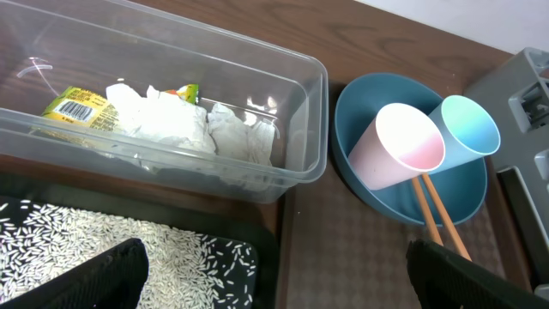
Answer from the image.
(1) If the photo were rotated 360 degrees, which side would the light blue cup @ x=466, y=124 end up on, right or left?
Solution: right
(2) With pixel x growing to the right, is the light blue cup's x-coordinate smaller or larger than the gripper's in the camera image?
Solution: larger
